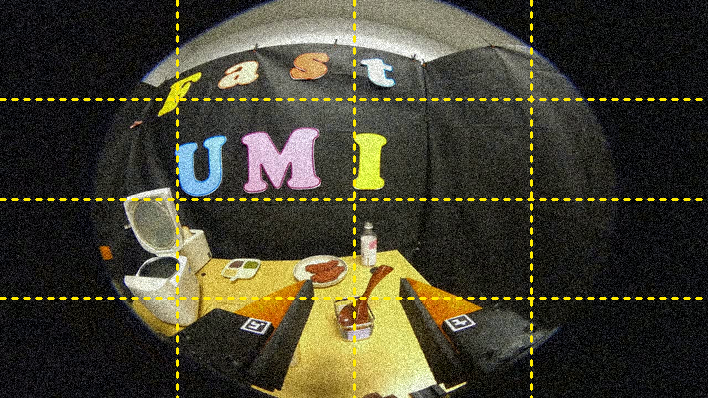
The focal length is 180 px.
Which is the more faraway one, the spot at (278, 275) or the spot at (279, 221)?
the spot at (279, 221)
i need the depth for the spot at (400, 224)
100.4 cm
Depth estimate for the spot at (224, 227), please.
69.1 cm
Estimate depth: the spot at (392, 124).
89.1 cm
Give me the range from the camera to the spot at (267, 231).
77.4 cm
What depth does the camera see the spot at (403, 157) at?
94.5 cm
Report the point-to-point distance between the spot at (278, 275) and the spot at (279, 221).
30.3 cm
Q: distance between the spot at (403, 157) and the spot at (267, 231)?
84.8 cm
